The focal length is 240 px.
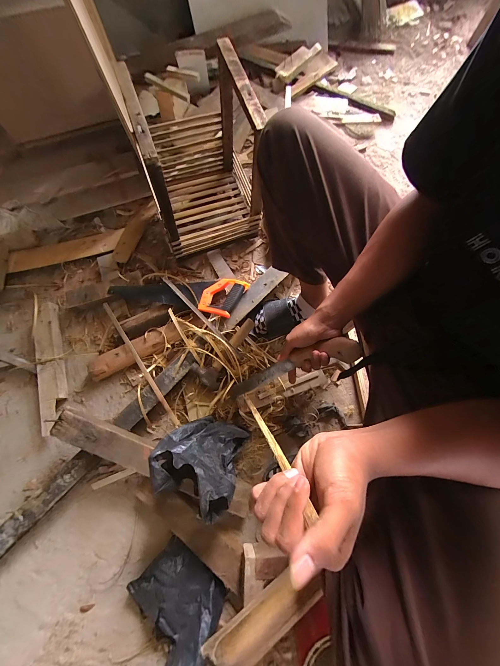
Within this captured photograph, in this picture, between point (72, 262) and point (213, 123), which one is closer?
point (213, 123)

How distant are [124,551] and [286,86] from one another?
66.91 inches

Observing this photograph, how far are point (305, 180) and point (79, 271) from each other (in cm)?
80.3

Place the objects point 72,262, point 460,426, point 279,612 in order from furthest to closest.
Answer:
point 72,262, point 279,612, point 460,426

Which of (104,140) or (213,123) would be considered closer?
(213,123)

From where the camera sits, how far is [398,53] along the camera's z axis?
1245 mm

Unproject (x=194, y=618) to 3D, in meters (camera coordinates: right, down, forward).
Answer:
(-0.121, 0.621, 0.526)

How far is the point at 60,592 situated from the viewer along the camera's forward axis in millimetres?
587

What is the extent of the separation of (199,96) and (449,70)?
125.8cm

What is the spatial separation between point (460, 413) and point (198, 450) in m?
0.451

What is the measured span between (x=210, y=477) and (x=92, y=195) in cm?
102.2

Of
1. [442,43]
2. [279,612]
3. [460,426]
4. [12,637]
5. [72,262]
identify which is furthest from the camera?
[442,43]

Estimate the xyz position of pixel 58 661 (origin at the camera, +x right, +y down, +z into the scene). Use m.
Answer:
(-0.434, 0.746, 0.548)

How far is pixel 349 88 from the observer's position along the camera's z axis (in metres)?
1.155

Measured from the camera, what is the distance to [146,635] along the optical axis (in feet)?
1.854

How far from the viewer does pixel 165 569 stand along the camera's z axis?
0.564 m

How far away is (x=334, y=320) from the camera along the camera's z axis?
42.7 cm

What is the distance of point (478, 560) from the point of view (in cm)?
24.1

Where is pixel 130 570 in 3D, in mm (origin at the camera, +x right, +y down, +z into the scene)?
(-293, 585, 595)

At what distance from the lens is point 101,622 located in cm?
57.1

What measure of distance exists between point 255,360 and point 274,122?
1.698 ft

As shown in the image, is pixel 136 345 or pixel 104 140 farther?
pixel 104 140

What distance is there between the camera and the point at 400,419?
27.6 centimetres
